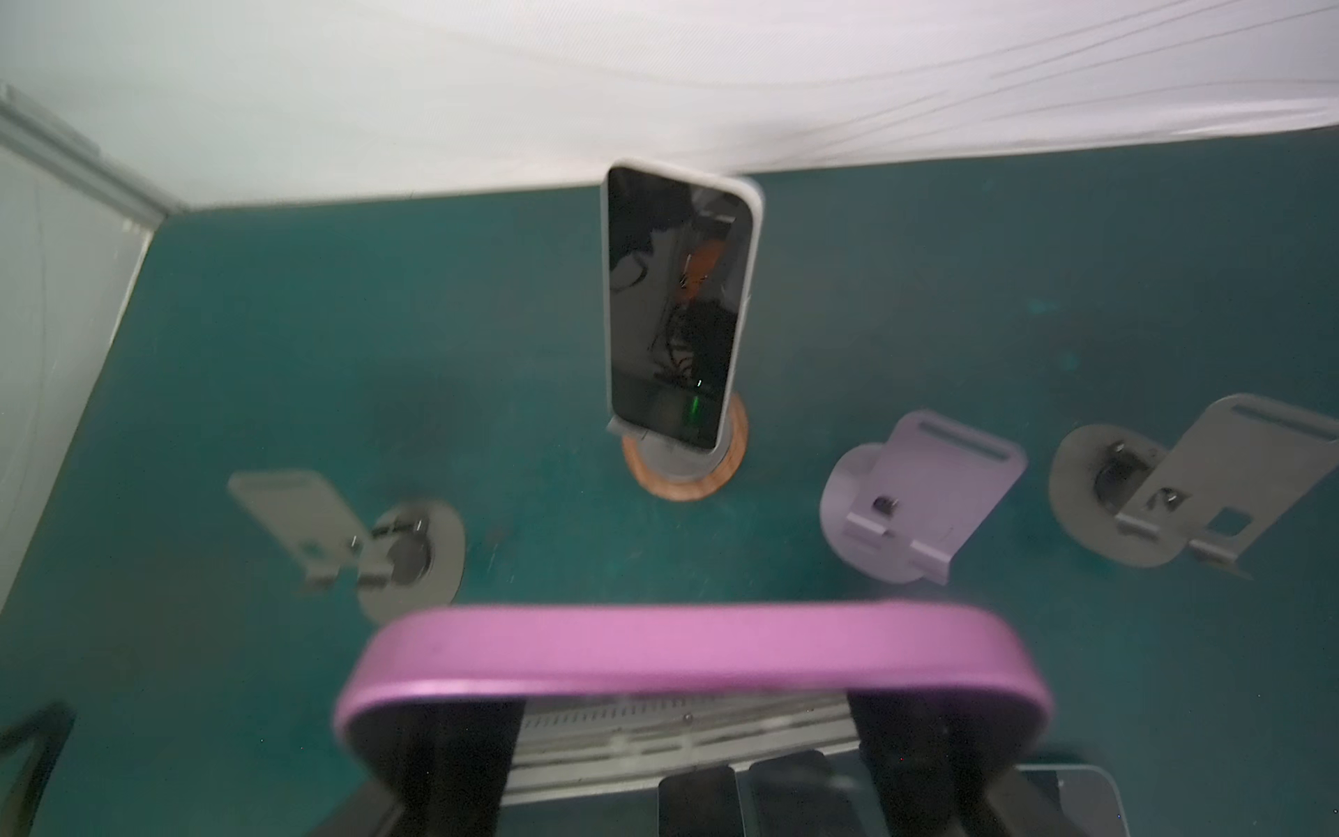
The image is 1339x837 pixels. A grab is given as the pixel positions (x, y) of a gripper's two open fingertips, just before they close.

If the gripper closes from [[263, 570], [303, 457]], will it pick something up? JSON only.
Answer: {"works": true}

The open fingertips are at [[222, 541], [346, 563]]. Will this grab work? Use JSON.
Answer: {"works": false, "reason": "misses"}

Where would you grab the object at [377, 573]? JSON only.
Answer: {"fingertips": [[277, 554], [308, 463]]}

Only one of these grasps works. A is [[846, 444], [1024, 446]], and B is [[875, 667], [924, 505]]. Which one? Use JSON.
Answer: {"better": "A", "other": "finger_hits_object"}

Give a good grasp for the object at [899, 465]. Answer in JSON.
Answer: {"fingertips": [[918, 584], [990, 422]]}

